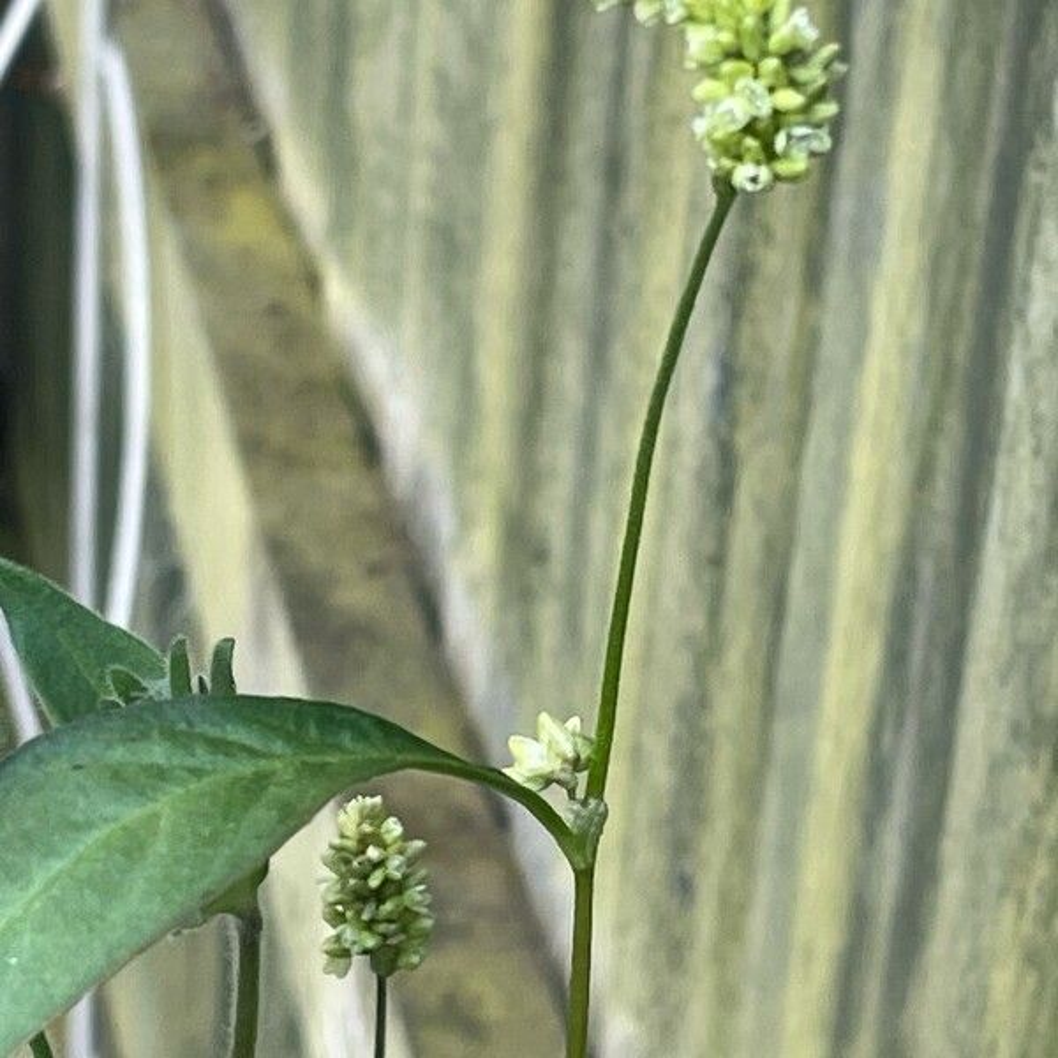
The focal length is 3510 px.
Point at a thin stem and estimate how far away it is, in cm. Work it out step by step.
Pixel: (640, 501)
Edge pixels: (588, 792), (720, 189)
Span in the image = √((720 − 588)² + (792 − 189)²) = 617 px
Physical span ≈ 4.6 cm
Depth = focal length × physical span ÷ span in the image = 3510 × 4.6 ÷ 617 = 26.2 cm
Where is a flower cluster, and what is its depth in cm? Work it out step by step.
Pixel: (374, 893)
Edge pixels: (367, 797), (381, 976)
Span in the image = √((381 − 367)² + (976 − 797)²) = 180 px
Physical span ≈ 1.5 cm
Depth = focal length × physical span ÷ span in the image = 3510 × 1.5 ÷ 180 = 29.2 cm
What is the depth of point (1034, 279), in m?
0.308
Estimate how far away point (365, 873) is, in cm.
28.8
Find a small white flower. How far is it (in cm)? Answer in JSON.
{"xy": [551, 755], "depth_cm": 28.0}
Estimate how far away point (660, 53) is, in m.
0.424
